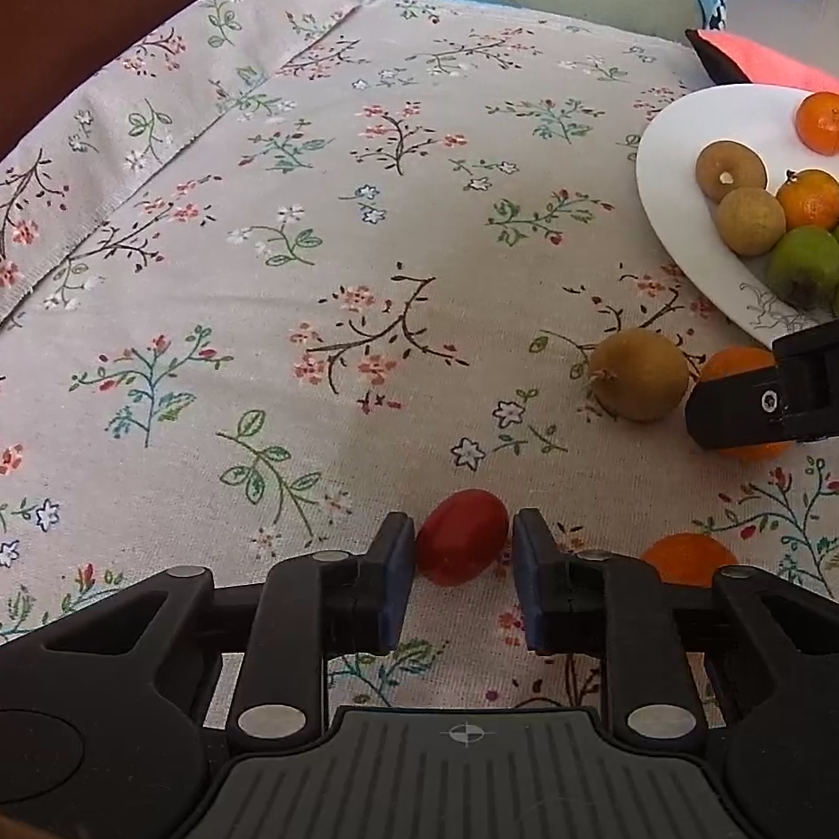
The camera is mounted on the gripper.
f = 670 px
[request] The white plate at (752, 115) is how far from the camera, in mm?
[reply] 294 mm.
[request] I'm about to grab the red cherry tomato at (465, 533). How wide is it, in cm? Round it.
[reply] 2 cm.
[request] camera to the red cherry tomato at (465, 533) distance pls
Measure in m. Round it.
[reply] 0.15 m.
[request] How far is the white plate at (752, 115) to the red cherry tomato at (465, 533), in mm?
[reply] 260 mm.
